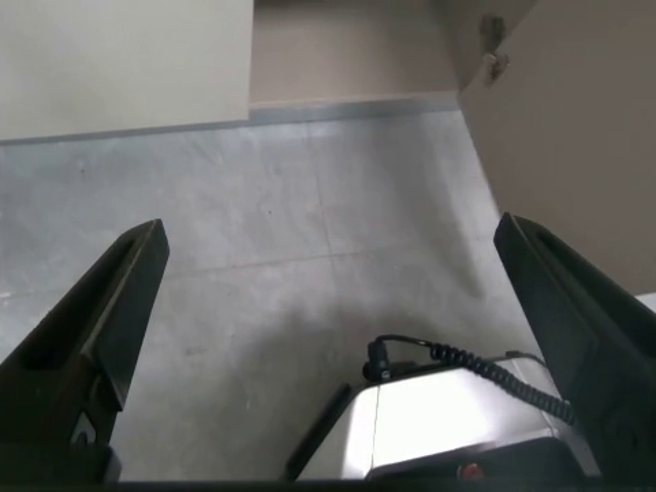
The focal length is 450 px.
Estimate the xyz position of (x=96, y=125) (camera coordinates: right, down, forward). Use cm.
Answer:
(-33.8, -17.6, 62.0)

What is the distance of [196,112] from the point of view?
643 mm

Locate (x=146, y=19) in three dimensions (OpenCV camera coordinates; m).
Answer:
(-0.193, -0.241, 0.457)

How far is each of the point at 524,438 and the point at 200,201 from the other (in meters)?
0.598

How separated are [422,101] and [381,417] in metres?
0.532

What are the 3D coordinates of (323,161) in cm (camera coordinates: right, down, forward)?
(-1.1, -15.8, 83.1)

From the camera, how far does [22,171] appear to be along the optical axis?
27.47 inches

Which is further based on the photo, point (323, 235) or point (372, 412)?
point (323, 235)

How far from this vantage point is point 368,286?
2.614 ft

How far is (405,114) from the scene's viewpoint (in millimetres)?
870

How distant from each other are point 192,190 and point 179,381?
325mm

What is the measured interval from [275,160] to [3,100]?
0.423 meters

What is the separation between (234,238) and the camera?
76.3cm

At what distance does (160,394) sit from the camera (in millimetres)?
684

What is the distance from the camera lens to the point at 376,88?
71.2 cm

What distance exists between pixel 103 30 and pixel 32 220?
1.249 feet

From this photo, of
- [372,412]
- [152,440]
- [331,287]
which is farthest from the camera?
[331,287]

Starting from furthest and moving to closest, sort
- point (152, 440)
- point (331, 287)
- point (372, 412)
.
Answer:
point (331, 287), point (152, 440), point (372, 412)

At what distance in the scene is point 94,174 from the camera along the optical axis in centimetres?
72.9

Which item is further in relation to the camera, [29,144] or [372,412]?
[29,144]

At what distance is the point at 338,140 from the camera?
849 millimetres

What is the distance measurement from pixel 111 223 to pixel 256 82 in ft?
1.093

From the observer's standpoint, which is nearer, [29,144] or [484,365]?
[484,365]
